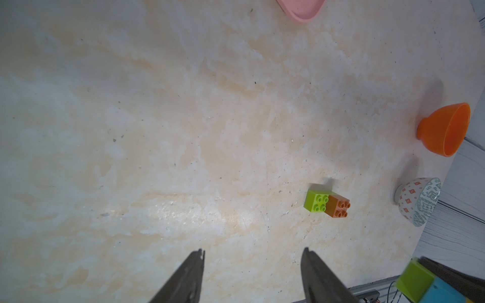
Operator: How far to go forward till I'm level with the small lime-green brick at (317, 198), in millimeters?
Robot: 164 mm
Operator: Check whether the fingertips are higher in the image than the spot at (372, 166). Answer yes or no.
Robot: No
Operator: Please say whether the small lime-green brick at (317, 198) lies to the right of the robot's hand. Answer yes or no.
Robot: Yes
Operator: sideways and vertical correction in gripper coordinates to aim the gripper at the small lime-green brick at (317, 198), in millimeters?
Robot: Right by 117 mm, then down by 96 mm
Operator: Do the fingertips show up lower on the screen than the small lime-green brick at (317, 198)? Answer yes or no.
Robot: Yes
